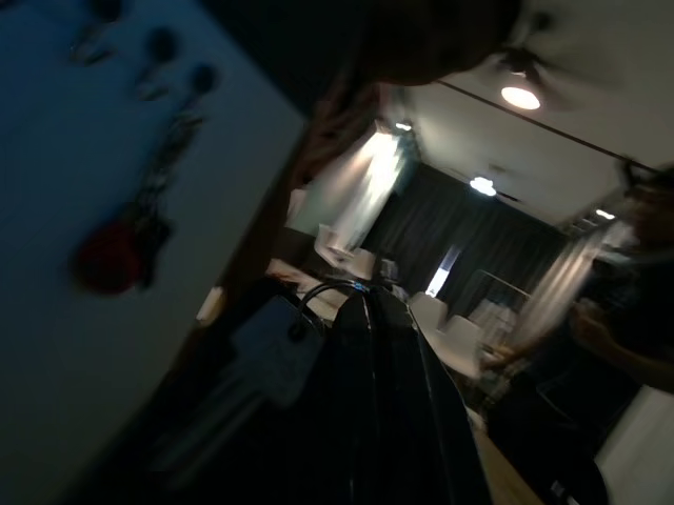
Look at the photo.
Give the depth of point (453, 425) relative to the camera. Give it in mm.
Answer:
66
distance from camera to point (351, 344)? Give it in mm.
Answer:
79
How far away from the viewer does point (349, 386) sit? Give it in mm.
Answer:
69
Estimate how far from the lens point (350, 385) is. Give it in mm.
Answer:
69
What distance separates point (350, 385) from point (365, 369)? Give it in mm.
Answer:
5
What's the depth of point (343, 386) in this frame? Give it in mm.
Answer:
69
